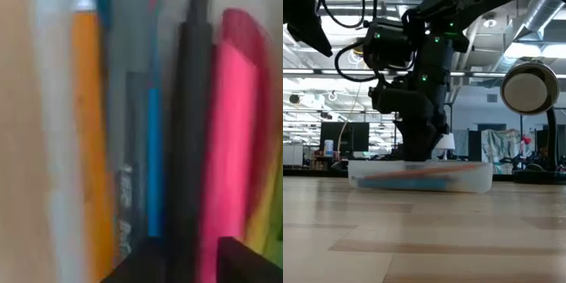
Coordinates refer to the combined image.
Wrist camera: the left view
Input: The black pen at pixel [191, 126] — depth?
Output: About 11.0 centimeters.
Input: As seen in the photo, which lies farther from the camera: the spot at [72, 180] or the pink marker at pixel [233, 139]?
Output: The spot at [72, 180].
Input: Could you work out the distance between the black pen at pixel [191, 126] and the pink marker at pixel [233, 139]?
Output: About 1.1 centimeters.
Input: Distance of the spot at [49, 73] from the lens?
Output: About 12.9 centimeters.
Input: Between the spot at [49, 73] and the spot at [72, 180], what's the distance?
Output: About 3.3 centimeters.
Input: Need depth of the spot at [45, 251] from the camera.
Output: About 13.3 centimeters.
